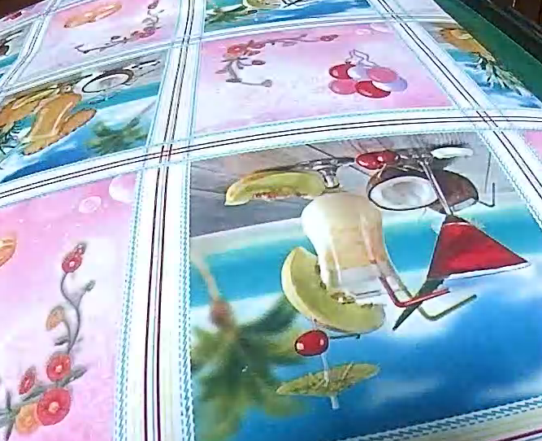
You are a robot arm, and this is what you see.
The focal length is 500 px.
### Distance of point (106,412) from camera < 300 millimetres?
Yep.

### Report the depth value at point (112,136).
That's 237 millimetres.

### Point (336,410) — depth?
I'd estimate 118 millimetres.

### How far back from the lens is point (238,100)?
Estimated at 246 millimetres.

